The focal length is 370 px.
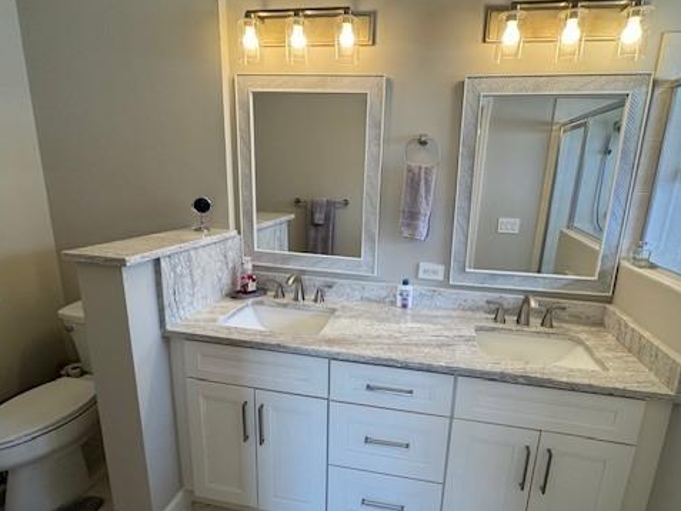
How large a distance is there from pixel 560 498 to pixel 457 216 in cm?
111

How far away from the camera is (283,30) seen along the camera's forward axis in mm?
1654

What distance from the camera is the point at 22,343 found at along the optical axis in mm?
2038

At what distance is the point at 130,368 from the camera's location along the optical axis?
1372 mm

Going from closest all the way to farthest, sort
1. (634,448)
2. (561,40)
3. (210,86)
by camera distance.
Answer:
(634,448), (561,40), (210,86)

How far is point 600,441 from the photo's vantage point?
1.12 meters

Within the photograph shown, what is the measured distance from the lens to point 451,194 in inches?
63.3

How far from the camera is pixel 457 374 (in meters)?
1.21

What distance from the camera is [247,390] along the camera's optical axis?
145 centimetres

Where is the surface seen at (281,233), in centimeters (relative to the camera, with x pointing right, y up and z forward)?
(-28, 11, 188)

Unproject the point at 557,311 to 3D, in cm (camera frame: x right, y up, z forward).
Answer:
(95, -25, 154)

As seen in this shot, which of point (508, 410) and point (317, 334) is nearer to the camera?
point (508, 410)

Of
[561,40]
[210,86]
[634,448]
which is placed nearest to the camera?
[634,448]

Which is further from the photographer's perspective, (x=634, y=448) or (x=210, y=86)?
(x=210, y=86)

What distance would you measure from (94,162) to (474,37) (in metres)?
1.86

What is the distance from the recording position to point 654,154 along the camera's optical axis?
4.44 feet

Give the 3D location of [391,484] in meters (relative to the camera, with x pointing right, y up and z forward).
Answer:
(0.20, -0.86, 1.37)

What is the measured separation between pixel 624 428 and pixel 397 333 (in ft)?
2.61

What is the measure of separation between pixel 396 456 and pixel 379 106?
1389 millimetres

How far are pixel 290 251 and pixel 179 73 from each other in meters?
0.94

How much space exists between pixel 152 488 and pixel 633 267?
80.7 inches

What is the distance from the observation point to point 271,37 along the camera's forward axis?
1677mm
